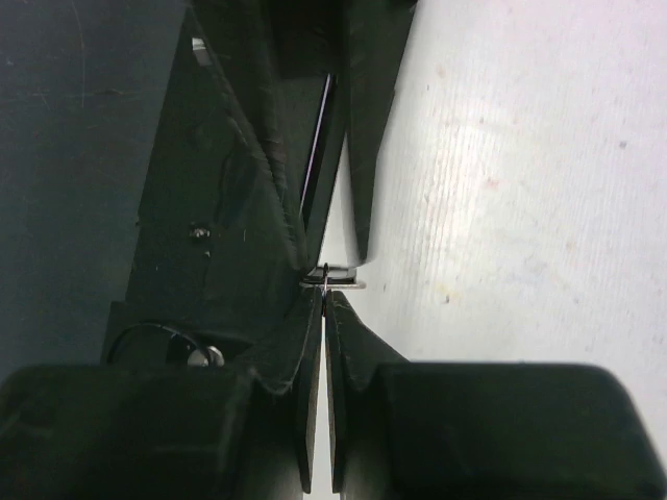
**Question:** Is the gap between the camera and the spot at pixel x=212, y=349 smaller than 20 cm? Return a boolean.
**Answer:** False

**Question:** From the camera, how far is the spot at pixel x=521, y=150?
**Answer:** 33.1 cm

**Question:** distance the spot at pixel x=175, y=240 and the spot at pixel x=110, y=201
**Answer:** 6.6 cm

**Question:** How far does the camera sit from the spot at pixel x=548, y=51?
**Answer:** 33.5 cm

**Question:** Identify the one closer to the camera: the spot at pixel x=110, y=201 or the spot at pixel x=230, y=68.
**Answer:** The spot at pixel x=230, y=68

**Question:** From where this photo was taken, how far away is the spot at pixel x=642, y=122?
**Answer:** 32.7 cm

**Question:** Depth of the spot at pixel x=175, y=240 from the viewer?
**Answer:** 34.0 cm

